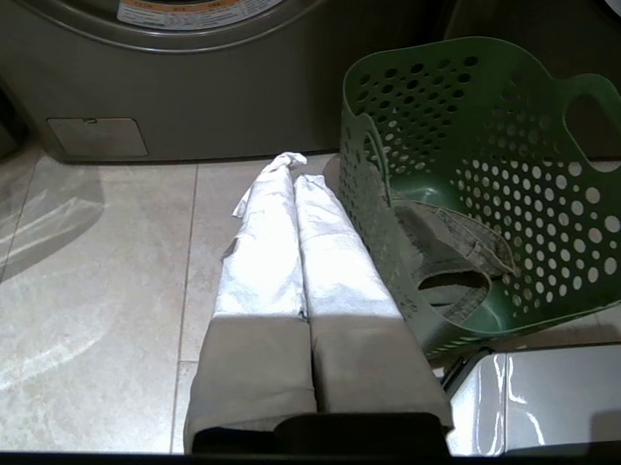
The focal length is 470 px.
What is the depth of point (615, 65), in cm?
68.3
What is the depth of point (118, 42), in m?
0.68
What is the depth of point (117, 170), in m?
0.94
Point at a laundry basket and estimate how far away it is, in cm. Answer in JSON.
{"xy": [460, 145], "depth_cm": 78.7}
